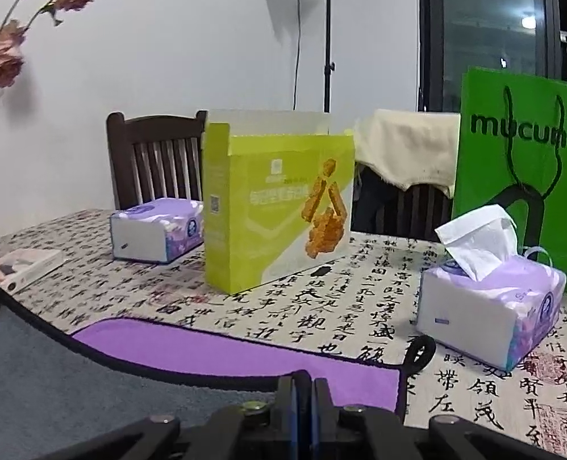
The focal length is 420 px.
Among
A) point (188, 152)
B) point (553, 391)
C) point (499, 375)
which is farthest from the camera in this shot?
point (188, 152)

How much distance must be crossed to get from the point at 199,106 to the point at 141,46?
13.12 inches

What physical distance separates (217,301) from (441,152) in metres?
1.087

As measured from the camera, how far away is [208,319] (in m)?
0.396

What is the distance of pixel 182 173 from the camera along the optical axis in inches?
49.87

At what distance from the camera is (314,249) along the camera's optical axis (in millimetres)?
538

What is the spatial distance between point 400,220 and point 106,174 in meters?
0.939

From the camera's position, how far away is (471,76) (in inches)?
18.08

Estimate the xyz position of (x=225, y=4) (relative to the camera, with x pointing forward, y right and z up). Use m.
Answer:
(1.396, -0.220, 0.842)

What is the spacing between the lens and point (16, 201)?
77.9 cm

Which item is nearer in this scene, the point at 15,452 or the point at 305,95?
the point at 15,452

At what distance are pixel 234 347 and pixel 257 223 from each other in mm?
158

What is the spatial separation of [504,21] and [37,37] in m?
1.939

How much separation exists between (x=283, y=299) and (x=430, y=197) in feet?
3.416

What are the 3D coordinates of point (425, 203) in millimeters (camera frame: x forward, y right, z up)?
(1360, 473, 97)

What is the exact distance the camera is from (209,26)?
133.9 centimetres

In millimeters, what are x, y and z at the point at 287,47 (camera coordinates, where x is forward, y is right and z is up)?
(1836, 9, 855)

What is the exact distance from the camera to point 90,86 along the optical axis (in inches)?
36.61

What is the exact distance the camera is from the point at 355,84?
1.830m

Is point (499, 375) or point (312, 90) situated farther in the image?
point (312, 90)

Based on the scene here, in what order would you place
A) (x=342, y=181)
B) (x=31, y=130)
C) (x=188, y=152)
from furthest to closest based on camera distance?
(x=188, y=152) > (x=31, y=130) > (x=342, y=181)

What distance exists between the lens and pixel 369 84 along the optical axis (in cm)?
183.1

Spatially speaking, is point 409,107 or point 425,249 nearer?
point 425,249
